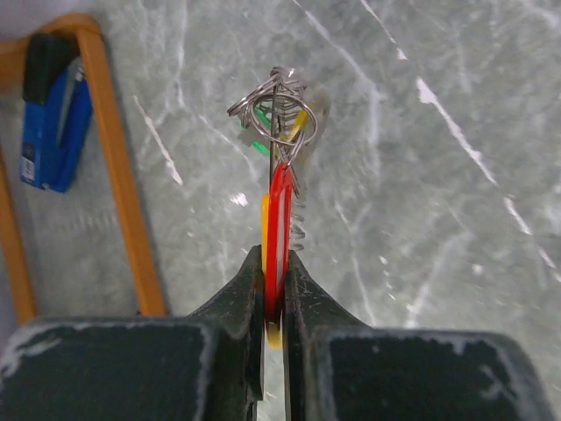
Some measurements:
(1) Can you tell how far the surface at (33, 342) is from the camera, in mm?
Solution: 33 millimetres
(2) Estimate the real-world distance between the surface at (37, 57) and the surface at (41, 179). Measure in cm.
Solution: 11.4 centimetres
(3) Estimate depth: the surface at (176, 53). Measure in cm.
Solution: 33.3 centimetres
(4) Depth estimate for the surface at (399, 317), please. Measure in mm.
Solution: 280 millimetres
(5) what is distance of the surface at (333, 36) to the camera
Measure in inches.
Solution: 11.3 inches
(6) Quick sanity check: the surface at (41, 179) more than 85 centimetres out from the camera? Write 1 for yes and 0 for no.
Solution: 0
